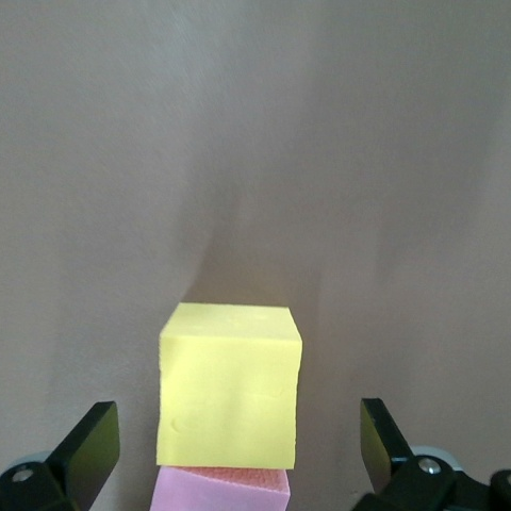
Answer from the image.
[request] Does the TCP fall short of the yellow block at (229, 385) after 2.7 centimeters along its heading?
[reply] no
